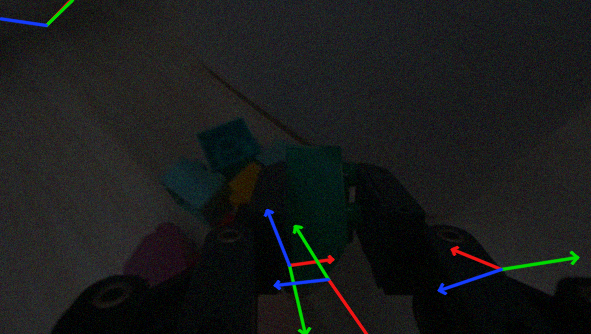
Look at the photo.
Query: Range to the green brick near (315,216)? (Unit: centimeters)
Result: From the lens, the green brick near (315,216) is about 9.7 centimeters away.
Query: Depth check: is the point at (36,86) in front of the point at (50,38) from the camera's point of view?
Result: yes
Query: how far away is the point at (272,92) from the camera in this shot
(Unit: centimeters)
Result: In this image, the depth of the point at (272,92) is roughly 18.9 centimeters.
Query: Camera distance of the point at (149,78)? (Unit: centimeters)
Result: Looking through the camera, the point at (149,78) is about 25.6 centimeters away.
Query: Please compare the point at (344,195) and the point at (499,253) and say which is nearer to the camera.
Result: Comparing how far the point at (344,195) and the point at (499,253) are from the camera, the nearer is the point at (344,195).
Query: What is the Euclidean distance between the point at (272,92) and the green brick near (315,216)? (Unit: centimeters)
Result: The point at (272,92) and the green brick near (315,216) sit about 11.3 centimeters from each other.
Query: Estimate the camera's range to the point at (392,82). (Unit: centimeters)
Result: Measured from the camera, the point at (392,82) is 11.4 centimeters away.
